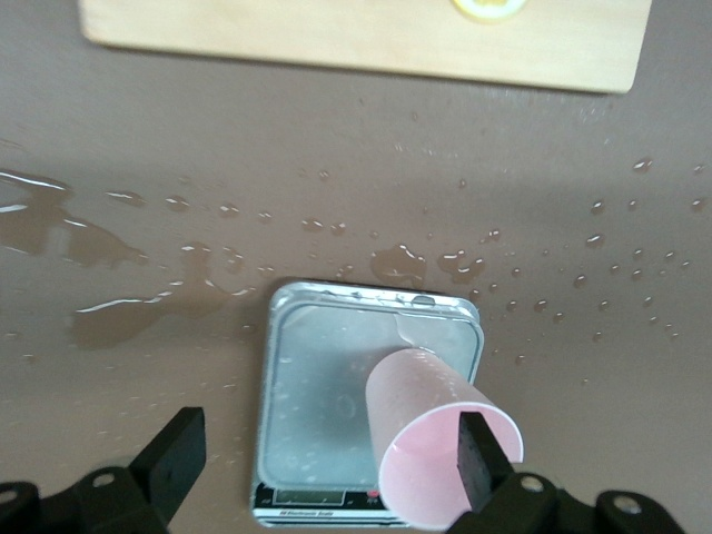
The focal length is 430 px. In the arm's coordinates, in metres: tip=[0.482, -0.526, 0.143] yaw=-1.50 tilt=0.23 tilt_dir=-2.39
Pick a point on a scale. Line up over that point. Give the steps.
Scale: at (324, 379)
Where the gripper would land: (316, 323)
Gap right in the picture: about 0.003 m
Gap up in the picture: about -0.040 m
Picture right, in the arm's axes = (cos(yaw), sin(yaw)) = (cos(-1.50), sin(-1.50)) = (0.071, -0.997)
Picture up, in the arm's axes = (-sin(yaw), cos(yaw)) = (0.997, 0.071)
Move = gap right * picture right + gap up * picture up = 0.003 * (0.071, -0.997) + (-0.040) * (0.997, 0.071) = (-0.040, -0.006) m
Goal = tip + move = (0.482, -0.526) + (-0.040, -0.006) = (0.442, -0.532) m
Length of the move = sqrt((-0.040)^2 + (-0.006)^2) = 0.040 m
Lined up before the move (within 0.02 m)? 0.040 >= 0.02, so no
